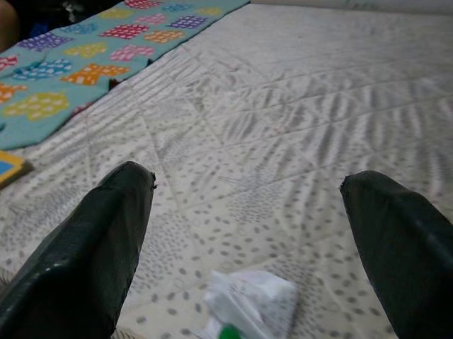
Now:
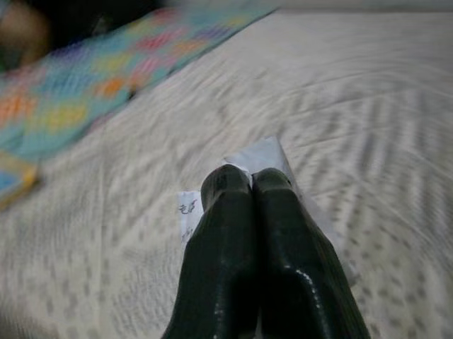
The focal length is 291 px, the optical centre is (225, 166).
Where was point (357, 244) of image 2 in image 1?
[311, 218]
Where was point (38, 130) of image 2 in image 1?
[18, 117]
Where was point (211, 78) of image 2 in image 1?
[189, 70]
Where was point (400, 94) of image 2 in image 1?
[357, 91]
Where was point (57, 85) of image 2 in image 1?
[32, 71]
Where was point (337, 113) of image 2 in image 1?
[302, 107]
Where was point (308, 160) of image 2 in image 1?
[275, 150]
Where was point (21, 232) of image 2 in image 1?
[16, 213]
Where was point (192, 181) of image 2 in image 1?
[174, 168]
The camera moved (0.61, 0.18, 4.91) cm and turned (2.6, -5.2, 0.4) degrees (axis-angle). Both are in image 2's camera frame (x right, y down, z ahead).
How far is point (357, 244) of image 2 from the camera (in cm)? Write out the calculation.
In image 1: (311, 218)
Lens distortion: small
With the camera's turn undone = (311, 218) rotated by (-2.6, 5.2, -0.4) degrees = (342, 233)
Parallax in x = 342 − 357 = -15 px
Pixels from centre = 342 − 225 = 117 px
Depth = (focal length × move right − pixels from centre × move ahead) ÷ parallax = (291 × 0.61 − 117 × 4.91) ÷ (-15) = (177.51 − 574.47) ÷ (-15) = -396.96 ÷ (-15) = 26.5 cm
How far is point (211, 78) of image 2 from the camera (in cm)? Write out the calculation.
In image 1: (189, 70)
Lens distortion: small
With the camera's turn undone = (189, 70) rotated by (-2.6, 5.2, -0.4) degrees = (215, 85)
Parallax in y = 85 − 78 = 7 px, too small to triangulate
Estimated depth ≈ 67.1 cm
